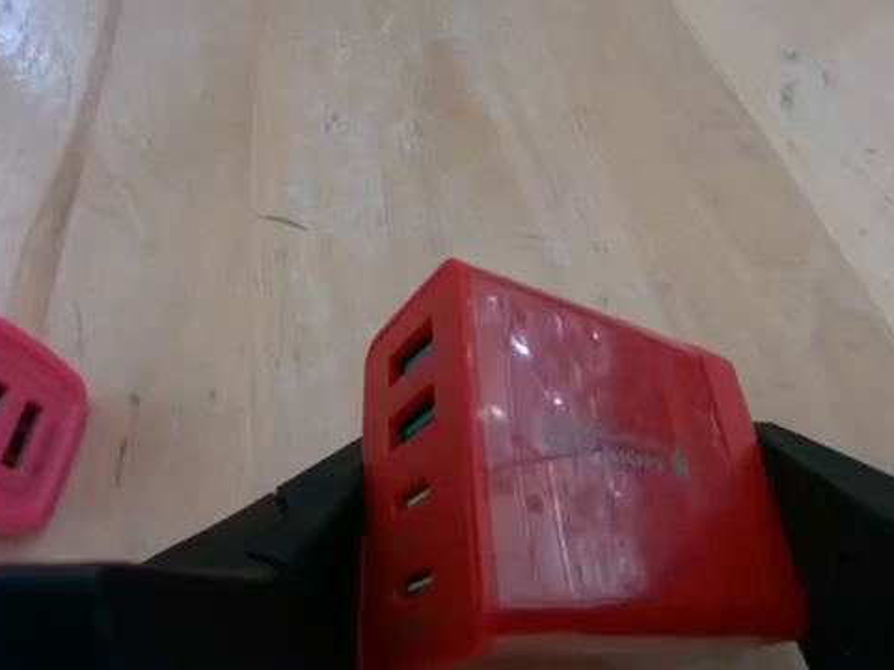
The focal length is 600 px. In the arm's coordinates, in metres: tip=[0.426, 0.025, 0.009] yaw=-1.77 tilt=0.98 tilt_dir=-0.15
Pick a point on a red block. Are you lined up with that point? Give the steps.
Red block: pixel (568, 468)
Spot straight below the gripper: (572, 442)
Gap right in the image ≈ -0.003 m
Gap up in the image ≈ -0.018 m
Image right, in the arm's axes = (cos(yaw), sin(yaw)) = (cos(-1.77), sin(-1.77)) = (-0.198, -0.980)
Image up, in the arm's axes = (-sin(yaw), cos(yaw)) = (0.980, -0.198)
Move = gap right * image right + gap up * image up = -0.003 * (-0.198, -0.980) + (-0.018) * (0.980, -0.198) = (-0.017, 0.007) m
Goal = tip + move = (0.426, 0.025) + (-0.017, 0.007) = (0.409, 0.032) m
Distance to move = sqrt((-0.017)^2 + 0.007^2) = 0.018 m
Lined up (within 0.02 m)? 0.018 < 0.02, so yes
